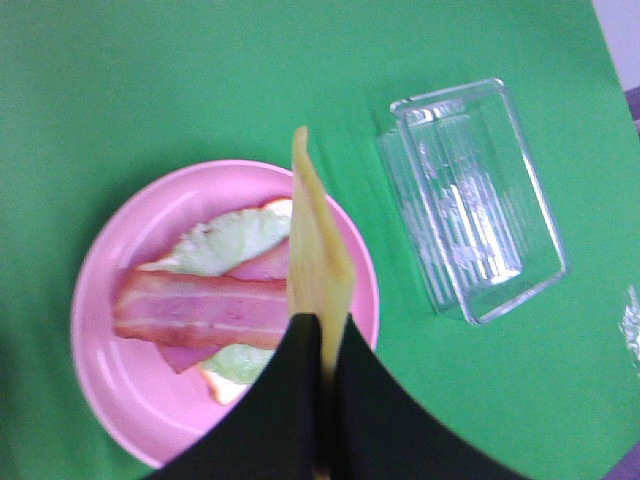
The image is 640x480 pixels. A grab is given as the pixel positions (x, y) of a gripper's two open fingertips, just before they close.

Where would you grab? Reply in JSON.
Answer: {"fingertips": [[502, 266], [519, 312]]}

